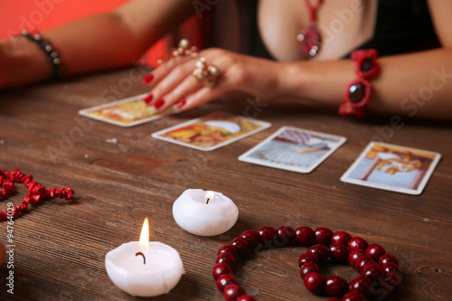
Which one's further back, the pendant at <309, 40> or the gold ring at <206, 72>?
the pendant

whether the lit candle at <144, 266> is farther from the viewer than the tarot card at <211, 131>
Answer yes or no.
no

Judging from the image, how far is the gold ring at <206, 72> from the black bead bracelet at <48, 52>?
21 cm

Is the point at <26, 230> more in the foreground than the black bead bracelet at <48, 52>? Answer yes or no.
yes

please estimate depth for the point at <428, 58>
73 cm

